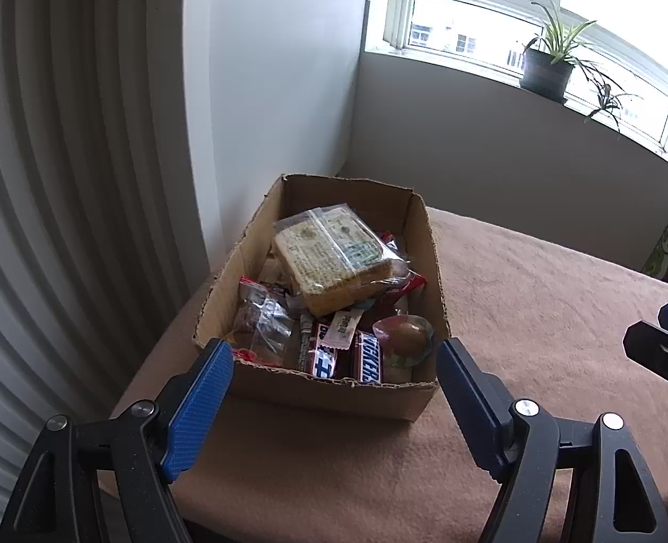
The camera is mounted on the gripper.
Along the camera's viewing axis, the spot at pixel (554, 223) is 80.0 centimeters out.
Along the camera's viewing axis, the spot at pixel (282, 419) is 21.7 centimeters out.
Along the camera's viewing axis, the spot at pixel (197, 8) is 16.9 centimeters out.
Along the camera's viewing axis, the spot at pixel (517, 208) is 81.5 centimeters out.
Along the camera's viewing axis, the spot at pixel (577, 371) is 25.7 centimeters out.
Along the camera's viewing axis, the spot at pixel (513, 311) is 32.1 centimeters out.
